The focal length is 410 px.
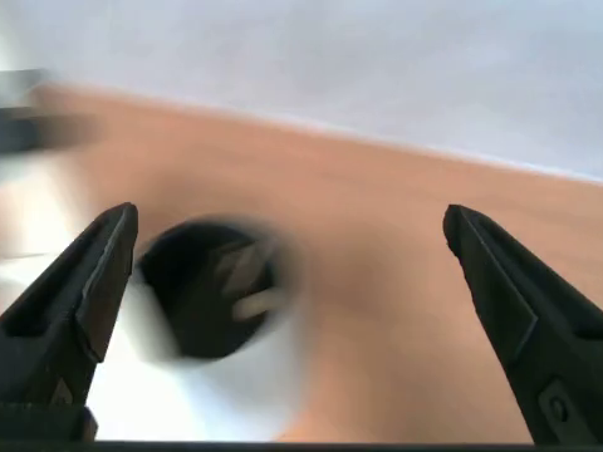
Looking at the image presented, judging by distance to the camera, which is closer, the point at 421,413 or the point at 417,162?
the point at 421,413

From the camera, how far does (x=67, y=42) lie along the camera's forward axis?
3.113 feet

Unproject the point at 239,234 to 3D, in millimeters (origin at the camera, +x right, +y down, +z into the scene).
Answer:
(-58, 7, 375)

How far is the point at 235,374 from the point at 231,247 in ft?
0.359

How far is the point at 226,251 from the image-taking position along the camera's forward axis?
0.363 m

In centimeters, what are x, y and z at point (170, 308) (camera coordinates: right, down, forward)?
(-10.7, 6.7, 32.6)

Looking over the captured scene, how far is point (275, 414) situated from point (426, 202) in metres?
0.426

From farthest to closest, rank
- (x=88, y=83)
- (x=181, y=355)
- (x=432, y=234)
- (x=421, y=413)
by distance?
(x=88, y=83) > (x=432, y=234) > (x=421, y=413) > (x=181, y=355)

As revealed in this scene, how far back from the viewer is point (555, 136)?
0.681 metres

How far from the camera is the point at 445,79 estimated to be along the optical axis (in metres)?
0.679

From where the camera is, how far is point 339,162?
30.26 inches

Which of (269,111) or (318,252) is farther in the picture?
(269,111)

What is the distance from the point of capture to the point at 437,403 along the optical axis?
1.530 ft

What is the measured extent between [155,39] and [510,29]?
0.660 m

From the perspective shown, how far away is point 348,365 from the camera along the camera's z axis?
0.499 meters

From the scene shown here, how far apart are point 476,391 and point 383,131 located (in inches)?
19.08

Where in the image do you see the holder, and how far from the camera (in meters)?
[209,295], 0.333 meters

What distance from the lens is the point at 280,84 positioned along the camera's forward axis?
80.8cm
